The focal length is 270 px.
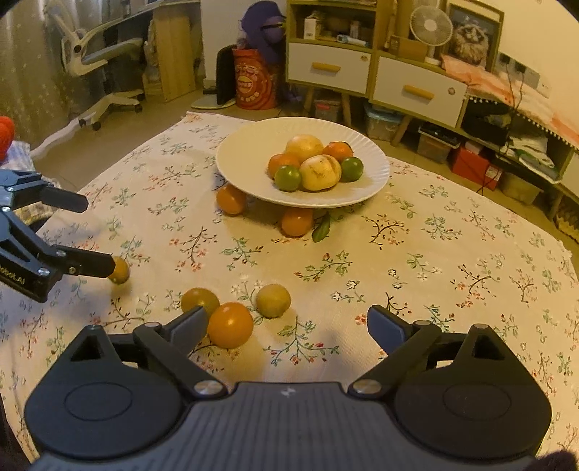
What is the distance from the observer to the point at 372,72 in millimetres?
856

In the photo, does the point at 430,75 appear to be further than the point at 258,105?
No

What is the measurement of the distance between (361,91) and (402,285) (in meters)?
0.990

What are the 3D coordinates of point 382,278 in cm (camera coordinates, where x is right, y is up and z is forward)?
(8.7, -3.0, 23.6)

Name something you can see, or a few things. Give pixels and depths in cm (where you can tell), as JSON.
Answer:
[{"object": "office chair", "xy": [98, 54], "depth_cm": 98.1}, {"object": "brown fruit", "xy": [273, 300], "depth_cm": 20.5}, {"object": "yellow fruit", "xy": [200, 301]}, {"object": "orange fruit", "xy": [230, 325], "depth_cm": 18.4}, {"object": "white plate", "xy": [238, 156], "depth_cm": 32.0}]

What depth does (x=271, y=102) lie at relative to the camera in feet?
4.168

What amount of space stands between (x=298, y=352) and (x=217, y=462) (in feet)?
0.543

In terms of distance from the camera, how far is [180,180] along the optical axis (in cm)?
33.3

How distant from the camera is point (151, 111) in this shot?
139.6 cm

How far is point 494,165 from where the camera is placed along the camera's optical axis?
82.3 cm

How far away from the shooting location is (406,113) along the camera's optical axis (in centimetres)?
93.6

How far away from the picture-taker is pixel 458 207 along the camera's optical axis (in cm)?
31.2

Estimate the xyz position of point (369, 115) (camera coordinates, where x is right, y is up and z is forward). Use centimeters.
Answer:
(35.3, 55.7, 101.9)

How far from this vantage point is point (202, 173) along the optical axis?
1.130 ft

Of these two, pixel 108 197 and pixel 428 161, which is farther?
pixel 428 161

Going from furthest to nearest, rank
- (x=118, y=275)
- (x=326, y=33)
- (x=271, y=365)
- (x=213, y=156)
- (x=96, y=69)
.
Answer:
1. (x=96, y=69)
2. (x=326, y=33)
3. (x=213, y=156)
4. (x=118, y=275)
5. (x=271, y=365)

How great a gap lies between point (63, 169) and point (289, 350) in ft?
4.978

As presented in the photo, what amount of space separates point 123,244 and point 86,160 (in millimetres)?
1234
